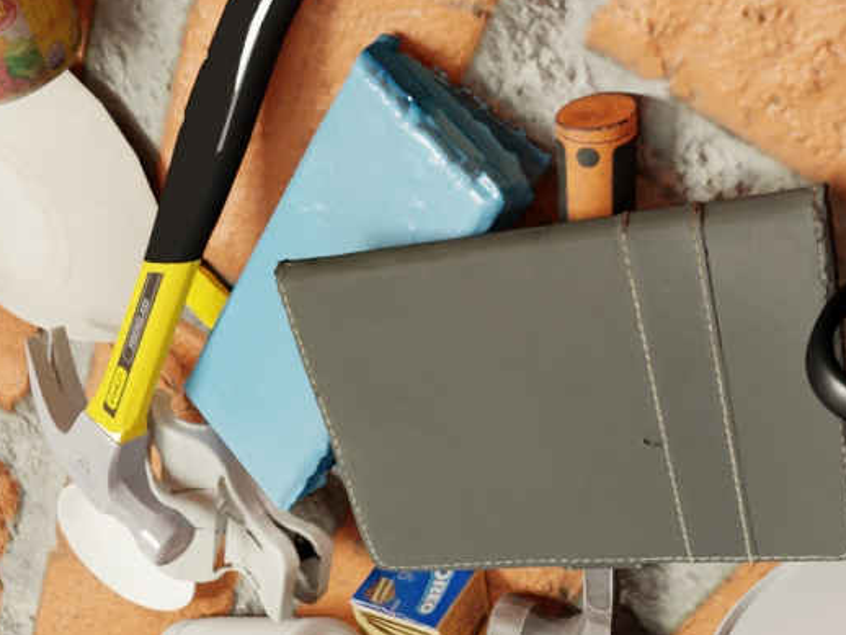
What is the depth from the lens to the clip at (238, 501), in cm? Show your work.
Edge pixels: (146, 425), (326, 590)
Physical size across the line of sight ≈ 13.3 cm
Size in pixels = √((326 − 146)² + (590 − 425)²) = 244 px
Focal length ≈ 1500 px
Distance = focal length × physical size / size in pixels = 1500 × 13.3 / 244 = 81.8 cm
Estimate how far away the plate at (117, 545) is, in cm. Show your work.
Edge pixels: (57, 497), (187, 605)
Physical size across the line of sight ≈ 10.5 cm
Size in pixels = √((187 − 57)² + (605 − 497)²) = 169 px
Distance = focal length × physical size / size in pixels = 1500 × 10.5 / 169 = 93.2 cm
